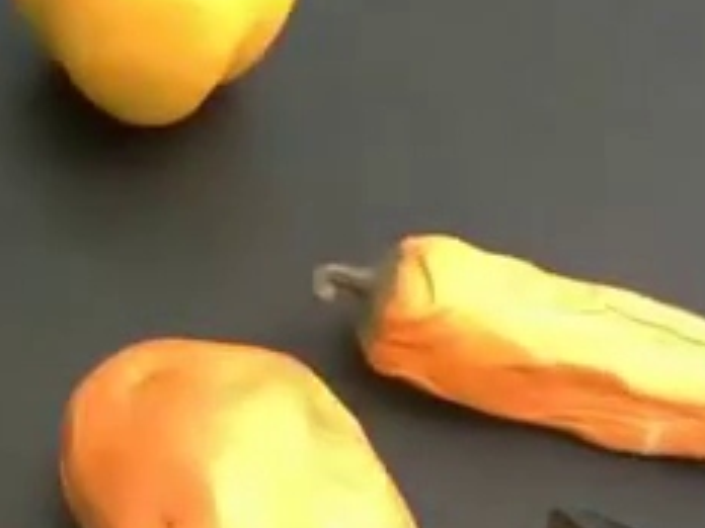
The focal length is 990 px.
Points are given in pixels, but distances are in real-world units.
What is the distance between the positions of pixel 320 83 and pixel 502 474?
0.138 m

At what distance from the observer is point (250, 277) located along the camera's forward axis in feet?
0.897

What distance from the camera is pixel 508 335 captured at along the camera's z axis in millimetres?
247

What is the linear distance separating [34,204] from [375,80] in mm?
121

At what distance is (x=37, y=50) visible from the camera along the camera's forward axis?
30.2 cm

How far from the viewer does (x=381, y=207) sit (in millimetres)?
301

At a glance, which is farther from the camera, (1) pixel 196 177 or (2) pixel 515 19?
(2) pixel 515 19

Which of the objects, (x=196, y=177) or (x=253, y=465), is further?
(x=196, y=177)

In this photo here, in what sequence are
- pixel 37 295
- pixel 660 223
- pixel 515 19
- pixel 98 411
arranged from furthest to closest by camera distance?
1. pixel 515 19
2. pixel 660 223
3. pixel 37 295
4. pixel 98 411

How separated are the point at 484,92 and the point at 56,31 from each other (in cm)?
14.6

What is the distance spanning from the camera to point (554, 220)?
12.44 inches

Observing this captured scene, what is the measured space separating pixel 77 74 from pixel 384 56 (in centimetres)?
11.3

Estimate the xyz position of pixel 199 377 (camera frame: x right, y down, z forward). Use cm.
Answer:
(-3.1, 2.3, 19.3)

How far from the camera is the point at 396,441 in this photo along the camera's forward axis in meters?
0.256

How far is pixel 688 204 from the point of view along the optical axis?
1.095 ft

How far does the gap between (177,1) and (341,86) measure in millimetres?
90

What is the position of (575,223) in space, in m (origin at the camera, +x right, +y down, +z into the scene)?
(0.065, -0.011, 0.317)

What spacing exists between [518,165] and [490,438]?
9.8 centimetres

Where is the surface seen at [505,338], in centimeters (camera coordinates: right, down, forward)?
(3.5, 1.8, 24.6)

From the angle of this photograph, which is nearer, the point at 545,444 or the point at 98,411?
the point at 98,411

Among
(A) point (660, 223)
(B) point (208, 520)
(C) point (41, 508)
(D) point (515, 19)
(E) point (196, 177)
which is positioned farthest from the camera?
(D) point (515, 19)

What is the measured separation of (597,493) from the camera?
26.3 cm

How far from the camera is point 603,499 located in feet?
0.861
